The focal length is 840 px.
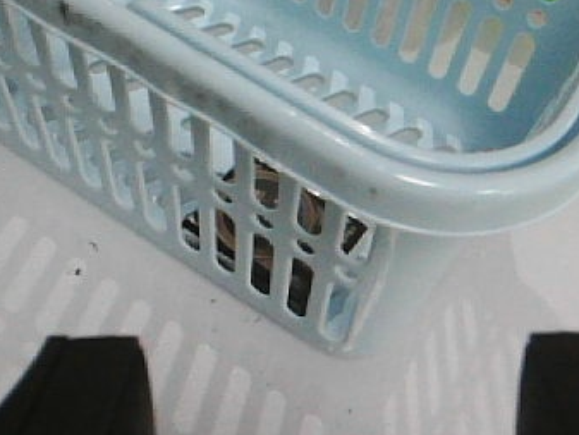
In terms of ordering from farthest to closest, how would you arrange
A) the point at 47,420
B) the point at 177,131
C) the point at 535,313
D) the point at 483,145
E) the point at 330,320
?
the point at 483,145, the point at 535,313, the point at 330,320, the point at 177,131, the point at 47,420

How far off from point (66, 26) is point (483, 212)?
136mm

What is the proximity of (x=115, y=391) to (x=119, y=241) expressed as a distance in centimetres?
32.8

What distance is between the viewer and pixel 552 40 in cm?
40.2

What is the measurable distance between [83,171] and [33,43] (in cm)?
7.3

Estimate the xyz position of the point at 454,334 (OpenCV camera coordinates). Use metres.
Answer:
(0.080, 0.056, 0.412)

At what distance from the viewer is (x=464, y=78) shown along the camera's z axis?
0.458 meters

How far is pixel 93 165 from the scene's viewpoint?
0.409 m

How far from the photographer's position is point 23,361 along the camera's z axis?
0.383 meters

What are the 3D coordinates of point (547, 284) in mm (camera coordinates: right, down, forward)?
(132, 34, 433)

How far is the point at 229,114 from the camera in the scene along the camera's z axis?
242mm

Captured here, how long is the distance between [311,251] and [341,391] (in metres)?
0.095

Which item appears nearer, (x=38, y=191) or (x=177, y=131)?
(x=177, y=131)

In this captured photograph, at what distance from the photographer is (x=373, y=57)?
0.480 meters

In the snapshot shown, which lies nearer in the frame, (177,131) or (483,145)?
(177,131)

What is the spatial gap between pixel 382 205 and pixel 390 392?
183 millimetres

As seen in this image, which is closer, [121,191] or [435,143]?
[121,191]

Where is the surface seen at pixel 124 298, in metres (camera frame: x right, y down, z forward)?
(-0.078, 0.038, 0.404)

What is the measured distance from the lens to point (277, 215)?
0.310 metres

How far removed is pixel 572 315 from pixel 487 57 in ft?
0.481

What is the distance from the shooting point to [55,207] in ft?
1.403

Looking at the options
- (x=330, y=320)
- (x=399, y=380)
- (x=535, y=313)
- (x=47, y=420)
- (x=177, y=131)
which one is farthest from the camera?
(x=535, y=313)

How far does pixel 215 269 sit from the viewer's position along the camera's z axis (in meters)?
0.391
